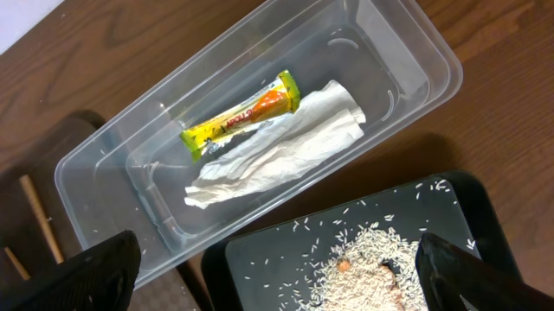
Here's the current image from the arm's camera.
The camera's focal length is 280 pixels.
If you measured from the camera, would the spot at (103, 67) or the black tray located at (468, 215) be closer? black tray located at (468, 215)
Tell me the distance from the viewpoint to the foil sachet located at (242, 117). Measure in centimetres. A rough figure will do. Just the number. 29
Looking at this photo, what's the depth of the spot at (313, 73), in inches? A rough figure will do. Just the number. 12
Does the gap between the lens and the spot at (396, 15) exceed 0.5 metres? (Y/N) N
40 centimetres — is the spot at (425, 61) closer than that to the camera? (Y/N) Y
